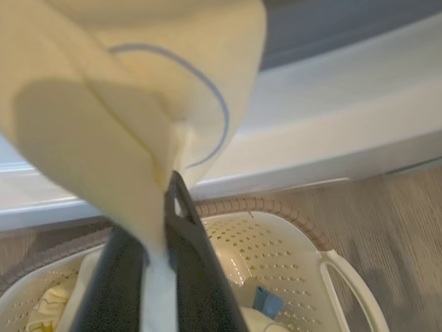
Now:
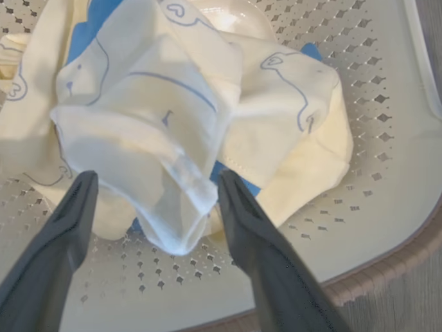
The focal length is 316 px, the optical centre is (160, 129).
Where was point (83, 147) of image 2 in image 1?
out of view
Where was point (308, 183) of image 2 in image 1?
out of view
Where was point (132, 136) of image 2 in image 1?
out of view
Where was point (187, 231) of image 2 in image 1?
out of view
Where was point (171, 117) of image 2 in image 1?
out of view
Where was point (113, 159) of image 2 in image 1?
out of view
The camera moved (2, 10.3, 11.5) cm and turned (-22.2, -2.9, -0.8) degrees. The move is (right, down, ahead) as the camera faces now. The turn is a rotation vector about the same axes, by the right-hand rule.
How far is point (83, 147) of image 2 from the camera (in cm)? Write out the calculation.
Same point in image 1: out of view, so can't triangulate
Estimated depth ≈ 12.6 cm
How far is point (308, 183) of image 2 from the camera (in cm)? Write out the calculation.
Same point in image 1: out of view, so can't triangulate
Estimated depth ≈ 20.0 cm
